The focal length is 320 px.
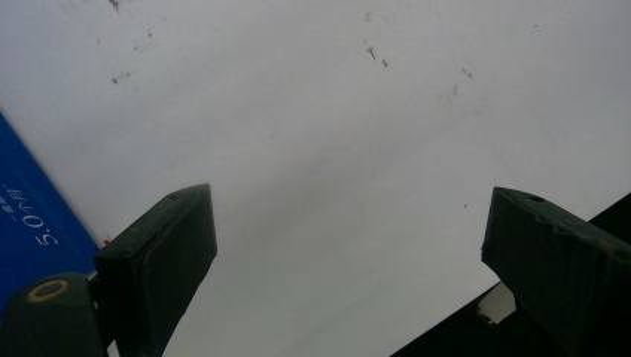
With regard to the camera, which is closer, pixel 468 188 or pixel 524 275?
pixel 524 275

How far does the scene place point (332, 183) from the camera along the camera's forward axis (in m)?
0.19

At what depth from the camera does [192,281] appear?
84 millimetres

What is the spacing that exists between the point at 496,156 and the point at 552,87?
5.7 centimetres

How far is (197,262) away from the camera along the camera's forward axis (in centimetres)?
8.7

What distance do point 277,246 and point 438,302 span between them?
106mm

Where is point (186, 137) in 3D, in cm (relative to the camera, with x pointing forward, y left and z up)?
(18.0, 7.2, 2.3)

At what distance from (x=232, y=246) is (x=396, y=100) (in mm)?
128

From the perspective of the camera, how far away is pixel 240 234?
0.610ft

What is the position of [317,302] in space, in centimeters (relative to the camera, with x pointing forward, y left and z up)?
(19.2, -0.1, -7.4)

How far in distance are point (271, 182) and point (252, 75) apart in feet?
0.20

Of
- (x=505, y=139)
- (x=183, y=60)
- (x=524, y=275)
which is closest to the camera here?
(x=524, y=275)

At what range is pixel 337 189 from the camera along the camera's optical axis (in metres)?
0.19

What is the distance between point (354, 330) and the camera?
195 millimetres

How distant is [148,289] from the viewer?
0.207 ft

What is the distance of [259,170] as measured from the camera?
185 mm

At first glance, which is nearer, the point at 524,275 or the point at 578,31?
the point at 524,275

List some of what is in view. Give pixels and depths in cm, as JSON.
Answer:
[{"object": "cardboard box", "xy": [34, 223], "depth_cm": 14.6}]
